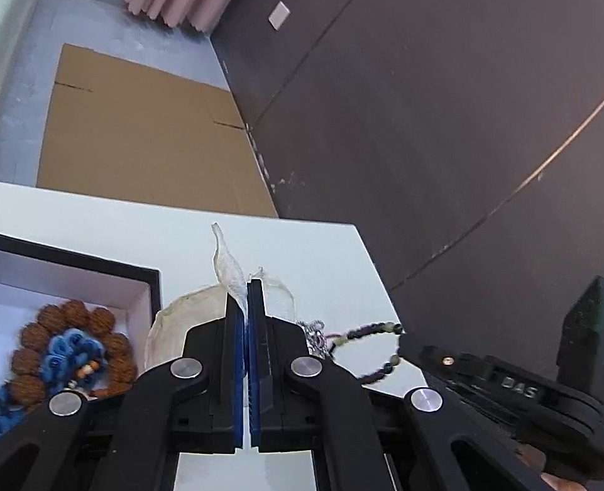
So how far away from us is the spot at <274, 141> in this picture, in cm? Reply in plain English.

The z-distance from the camera to the spot at <274, 141> is 123 cm.

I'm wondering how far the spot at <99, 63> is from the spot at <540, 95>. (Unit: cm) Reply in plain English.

A string stretched from the spot at <540, 95> to the spot at <99, 63> would measure 127 cm.

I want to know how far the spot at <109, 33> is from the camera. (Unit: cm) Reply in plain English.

Looking through the camera, the spot at <109, 33> is about 117 cm away.

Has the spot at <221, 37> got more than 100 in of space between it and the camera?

Nope.

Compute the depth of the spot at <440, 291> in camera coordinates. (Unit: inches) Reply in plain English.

Relative to the camera, the spot at <440, 291> sits at a depth of 31 in.

